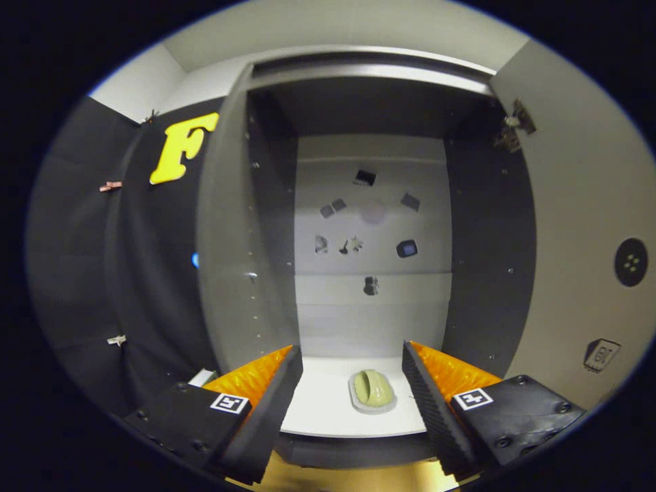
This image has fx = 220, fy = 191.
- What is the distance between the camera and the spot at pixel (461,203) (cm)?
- 38.1 cm
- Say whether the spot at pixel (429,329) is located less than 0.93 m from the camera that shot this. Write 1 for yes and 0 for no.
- 1
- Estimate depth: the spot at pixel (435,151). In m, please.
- 0.439 m
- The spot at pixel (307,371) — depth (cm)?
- 41.4 cm
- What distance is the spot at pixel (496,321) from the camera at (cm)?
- 25.0 cm
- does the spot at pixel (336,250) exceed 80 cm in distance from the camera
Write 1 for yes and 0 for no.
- 0
